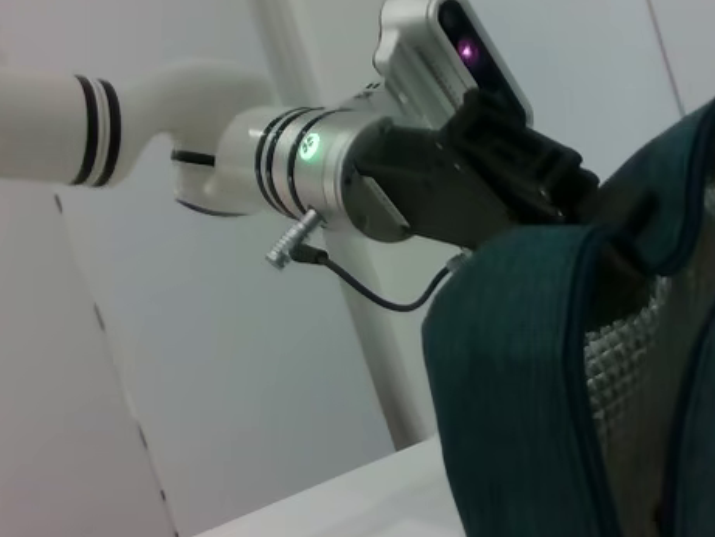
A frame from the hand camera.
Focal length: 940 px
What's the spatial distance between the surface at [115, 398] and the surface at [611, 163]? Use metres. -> approx. 0.958 m
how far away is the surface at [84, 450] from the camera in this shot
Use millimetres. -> approx. 1487 mm
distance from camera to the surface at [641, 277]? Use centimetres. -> approx. 27.3 cm
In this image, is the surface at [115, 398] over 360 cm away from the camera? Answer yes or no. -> no
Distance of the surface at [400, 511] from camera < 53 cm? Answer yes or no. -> no
